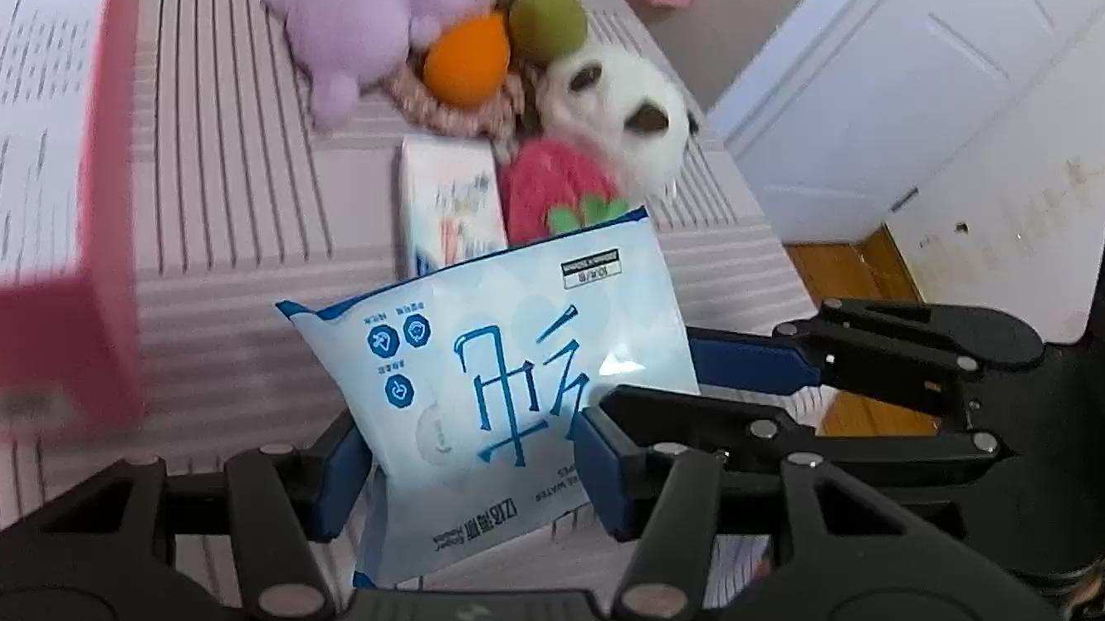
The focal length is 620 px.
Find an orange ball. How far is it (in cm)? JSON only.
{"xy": [465, 69], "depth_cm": 28.9}
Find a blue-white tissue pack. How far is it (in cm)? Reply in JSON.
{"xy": [465, 369], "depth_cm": 15.1}
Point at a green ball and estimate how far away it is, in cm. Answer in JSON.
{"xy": [548, 21], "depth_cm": 28.1}
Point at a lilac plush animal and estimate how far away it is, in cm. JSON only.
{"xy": [354, 28], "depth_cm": 27.9}
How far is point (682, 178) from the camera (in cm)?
36.8
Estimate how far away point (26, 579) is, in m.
0.054
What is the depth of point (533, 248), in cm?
16.5
